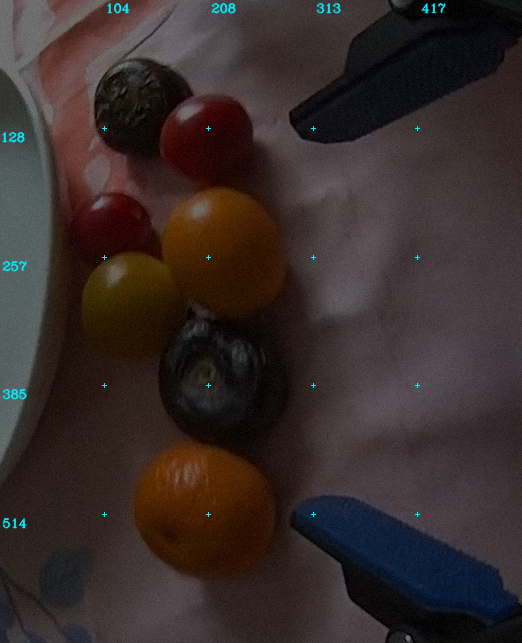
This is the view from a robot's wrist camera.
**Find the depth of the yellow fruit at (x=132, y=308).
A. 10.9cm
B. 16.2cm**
B

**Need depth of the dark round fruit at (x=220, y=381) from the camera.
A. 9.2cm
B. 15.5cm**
B

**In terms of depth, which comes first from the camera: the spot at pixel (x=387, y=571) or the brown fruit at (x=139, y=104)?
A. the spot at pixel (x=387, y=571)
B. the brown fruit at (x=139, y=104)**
A

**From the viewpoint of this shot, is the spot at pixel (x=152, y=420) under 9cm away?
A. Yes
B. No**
B

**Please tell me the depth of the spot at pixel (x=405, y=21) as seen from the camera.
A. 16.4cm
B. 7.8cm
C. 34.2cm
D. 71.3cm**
B

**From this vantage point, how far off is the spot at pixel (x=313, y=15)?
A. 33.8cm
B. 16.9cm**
B

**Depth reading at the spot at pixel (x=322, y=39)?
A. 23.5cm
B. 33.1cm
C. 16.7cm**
C

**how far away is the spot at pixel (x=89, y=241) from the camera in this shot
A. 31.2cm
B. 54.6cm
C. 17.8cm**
C

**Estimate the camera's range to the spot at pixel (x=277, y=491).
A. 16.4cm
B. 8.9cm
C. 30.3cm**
A

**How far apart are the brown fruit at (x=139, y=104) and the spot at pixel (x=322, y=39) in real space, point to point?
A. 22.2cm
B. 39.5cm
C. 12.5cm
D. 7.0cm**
D

